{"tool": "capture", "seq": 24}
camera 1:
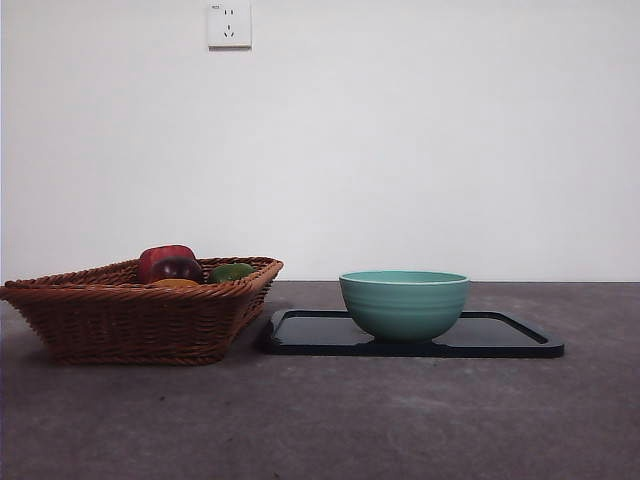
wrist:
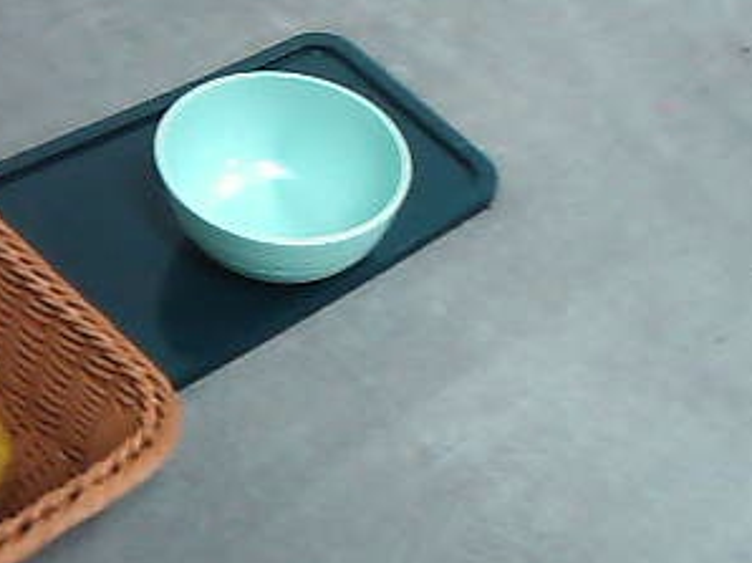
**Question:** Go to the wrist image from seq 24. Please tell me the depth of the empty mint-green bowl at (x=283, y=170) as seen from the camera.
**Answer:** 61.0 cm

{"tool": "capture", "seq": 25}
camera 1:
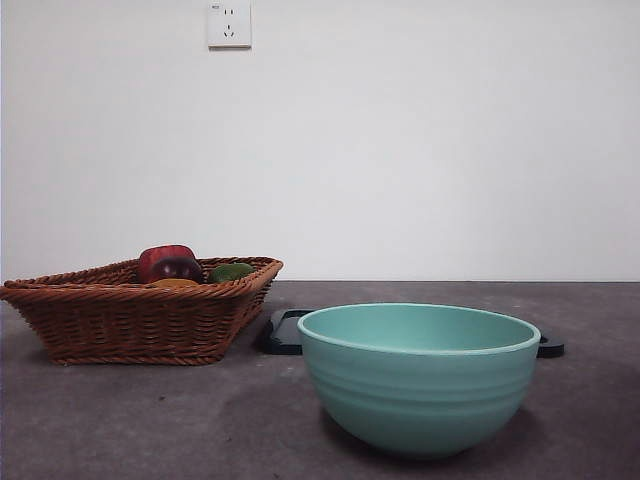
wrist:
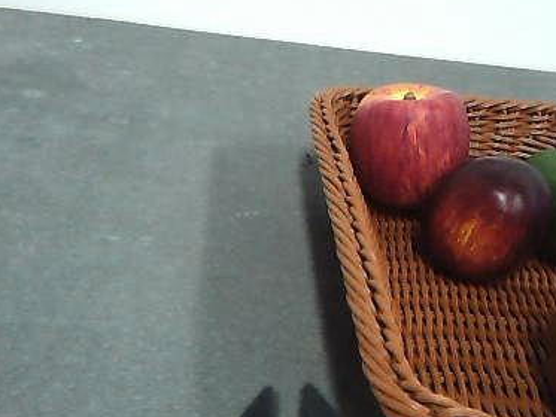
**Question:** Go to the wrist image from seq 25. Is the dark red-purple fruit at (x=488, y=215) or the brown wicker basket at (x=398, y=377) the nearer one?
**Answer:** the brown wicker basket

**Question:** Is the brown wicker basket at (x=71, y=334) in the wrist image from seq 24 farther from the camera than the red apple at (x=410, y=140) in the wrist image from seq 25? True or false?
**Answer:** true

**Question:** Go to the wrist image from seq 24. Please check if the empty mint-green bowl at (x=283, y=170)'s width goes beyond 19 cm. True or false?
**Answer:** false

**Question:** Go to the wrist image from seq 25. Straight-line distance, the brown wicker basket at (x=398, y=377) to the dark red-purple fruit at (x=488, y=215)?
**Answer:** 13.9 cm

